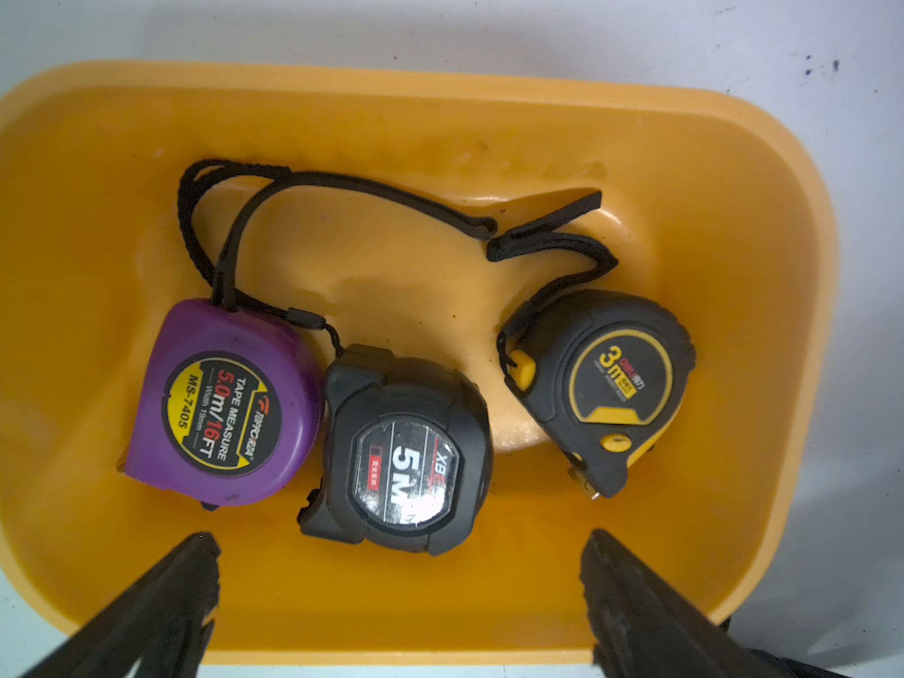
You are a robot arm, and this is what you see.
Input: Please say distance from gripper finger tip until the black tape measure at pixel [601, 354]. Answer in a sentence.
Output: I estimate 9.6 cm.
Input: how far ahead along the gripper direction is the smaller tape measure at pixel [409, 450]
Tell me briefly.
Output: 4.2 cm or so.
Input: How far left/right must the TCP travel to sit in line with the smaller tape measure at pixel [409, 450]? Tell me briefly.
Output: Maybe 0.3 cm right.
